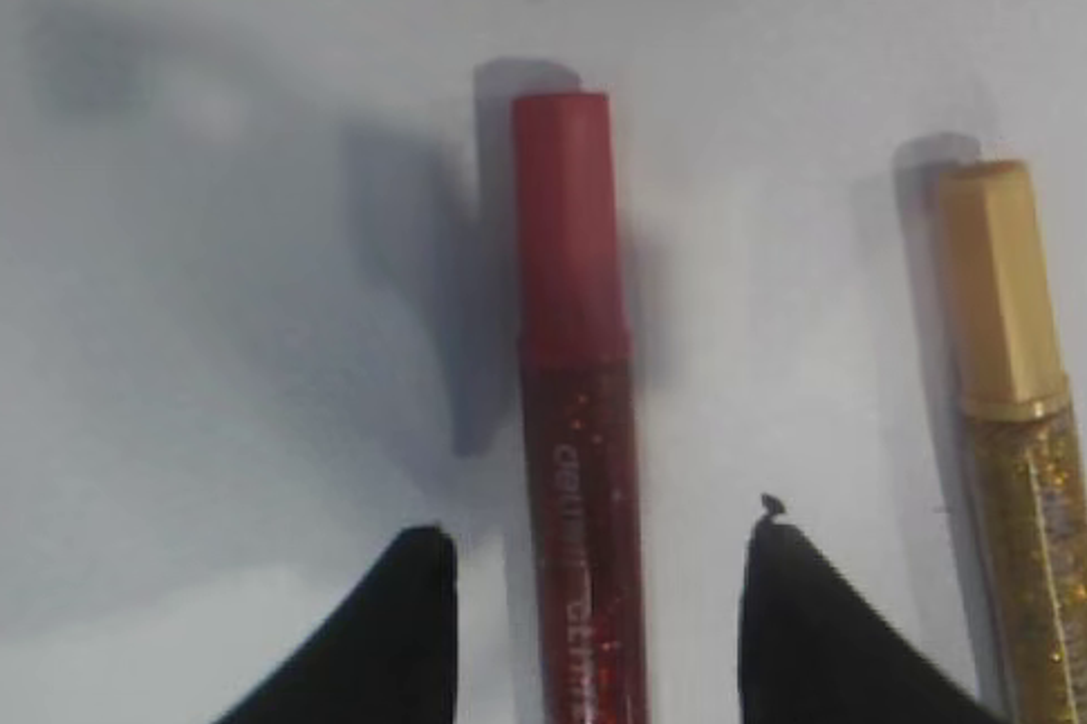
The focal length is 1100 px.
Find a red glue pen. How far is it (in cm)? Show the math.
Position in the image: (577, 402)
Edges: (530, 495), (635, 490)
Span in pixels = sqrt((635 - 530)**2 + (495 - 490)**2) = 105 px
Real span ~ 1.3 cm
Distance from the camera = focal length * real span / span in pixels = 1100 * 1.3 / 105 = 13.6 cm
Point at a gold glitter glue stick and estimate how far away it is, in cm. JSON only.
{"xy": [1025, 469], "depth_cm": 14.4}
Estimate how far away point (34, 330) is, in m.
0.129
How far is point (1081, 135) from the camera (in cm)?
15.0
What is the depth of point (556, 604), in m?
0.137
